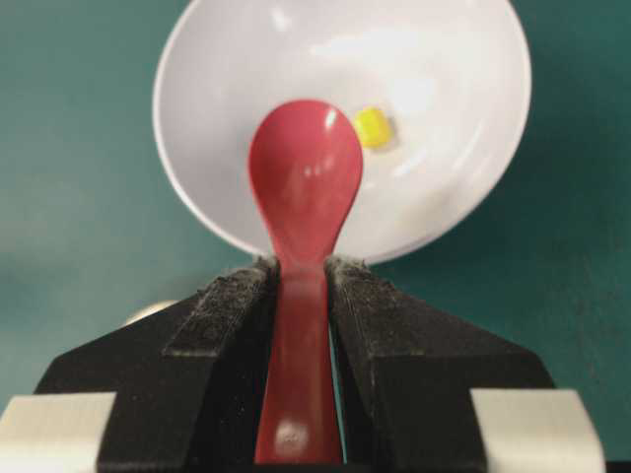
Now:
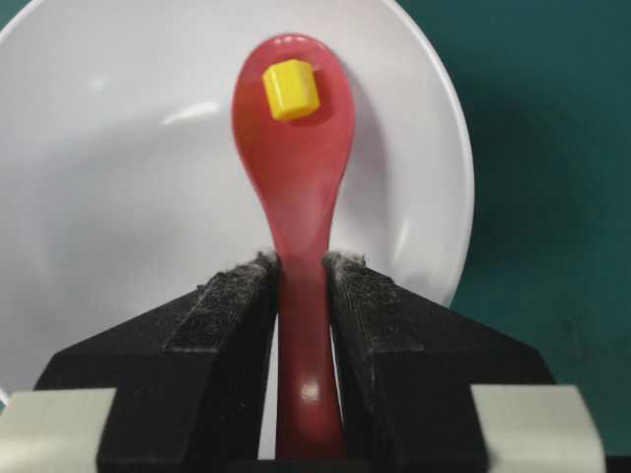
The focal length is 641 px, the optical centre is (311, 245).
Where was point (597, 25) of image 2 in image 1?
out of view
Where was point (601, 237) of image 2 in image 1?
[629, 156]
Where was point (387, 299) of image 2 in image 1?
on the gripper
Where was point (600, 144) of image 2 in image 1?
out of view
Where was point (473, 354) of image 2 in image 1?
on the gripper
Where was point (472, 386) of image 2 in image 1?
on the gripper
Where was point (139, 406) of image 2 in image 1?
on the gripper
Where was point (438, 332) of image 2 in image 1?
on the gripper
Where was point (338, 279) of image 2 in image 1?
on the gripper
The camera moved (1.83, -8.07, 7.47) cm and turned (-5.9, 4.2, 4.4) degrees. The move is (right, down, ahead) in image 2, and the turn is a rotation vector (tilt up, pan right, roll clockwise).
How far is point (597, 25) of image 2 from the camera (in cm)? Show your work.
Match in image 1: out of view, so can't triangulate
Depth by eye ~ 24.1 cm
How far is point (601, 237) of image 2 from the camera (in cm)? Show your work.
Match in image 1: (629, 156)
Lens distortion: small
With the camera's turn undone = (629, 156) rotated by (5.9, -4.2, -4.4) degrees = (568, 69)
Parallax in y = 69 - 237 = -168 px
Pixels from centre = 69 - 245 = -176 px
Depth = (focal length * move down - pixels from centre * move ahead) / parallax = (641 * (-8.07) - (-176) * 7.47) / (-168) = (-5172.87 - (-1314.72)) / (-168) = -3858.15 / (-168) = 23.0 cm
